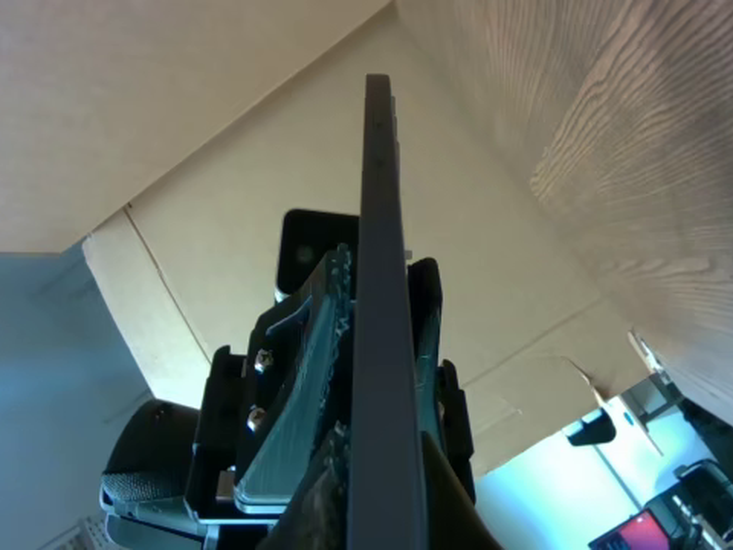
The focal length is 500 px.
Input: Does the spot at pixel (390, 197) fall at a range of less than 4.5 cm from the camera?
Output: no
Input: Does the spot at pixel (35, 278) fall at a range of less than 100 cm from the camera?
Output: no
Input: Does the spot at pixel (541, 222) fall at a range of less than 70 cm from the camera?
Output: no
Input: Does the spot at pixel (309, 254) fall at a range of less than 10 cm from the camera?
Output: no
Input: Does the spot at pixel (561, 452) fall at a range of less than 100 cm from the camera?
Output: no
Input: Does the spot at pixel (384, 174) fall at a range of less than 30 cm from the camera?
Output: yes
